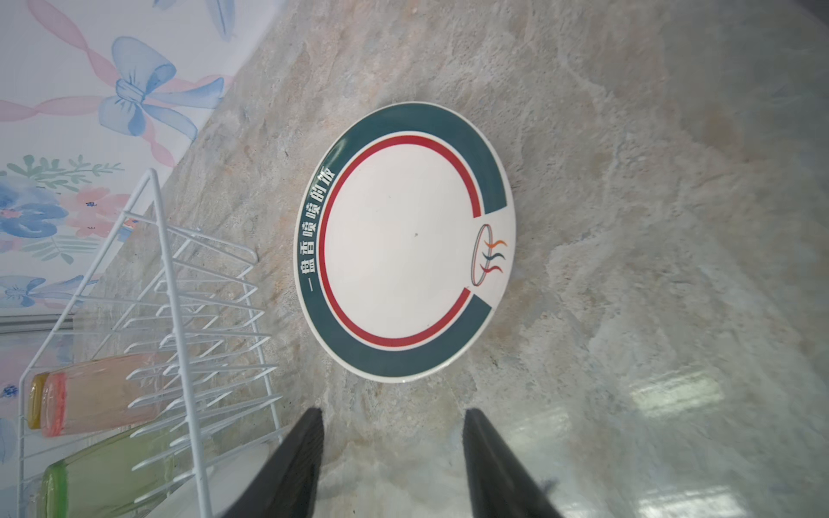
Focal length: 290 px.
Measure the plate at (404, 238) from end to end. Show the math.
Real size ≈ 17.7 cm
Edges: (404, 103), (404, 381)
Size in the image = 381 - 103 = 278 px
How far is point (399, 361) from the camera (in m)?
0.192
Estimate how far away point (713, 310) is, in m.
0.136
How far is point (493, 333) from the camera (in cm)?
18.8
